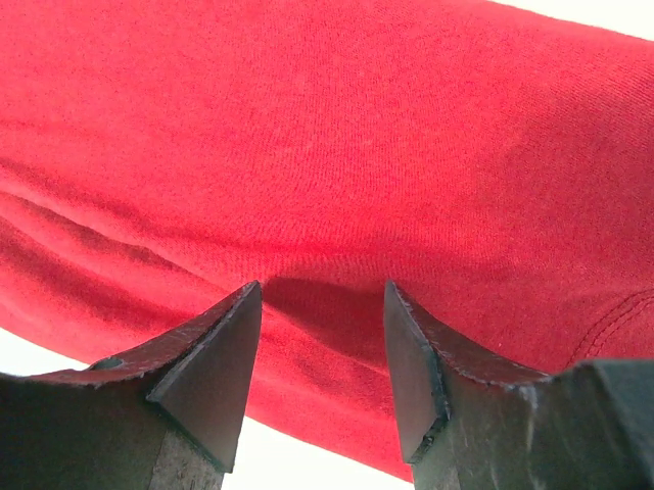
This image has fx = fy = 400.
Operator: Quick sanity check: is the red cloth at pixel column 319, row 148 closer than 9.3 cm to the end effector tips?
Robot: Yes.
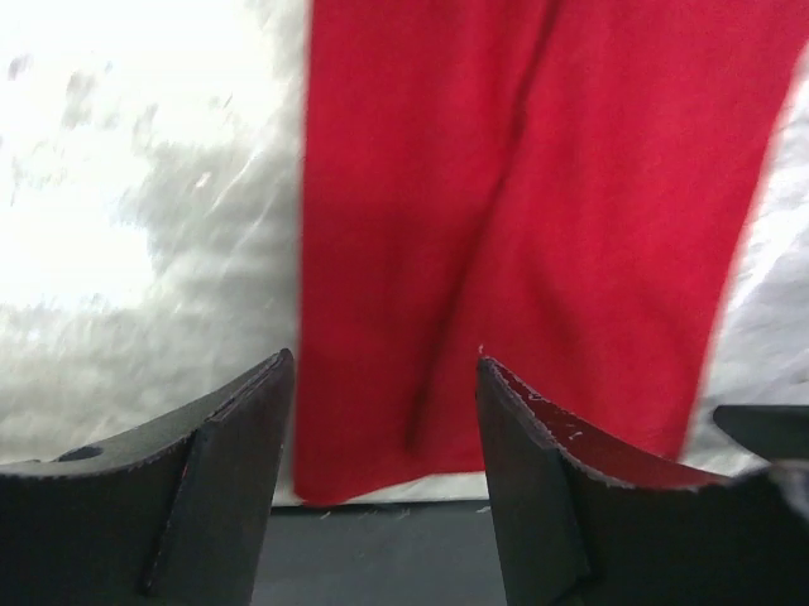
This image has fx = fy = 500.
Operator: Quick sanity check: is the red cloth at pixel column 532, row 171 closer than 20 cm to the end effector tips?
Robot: Yes.
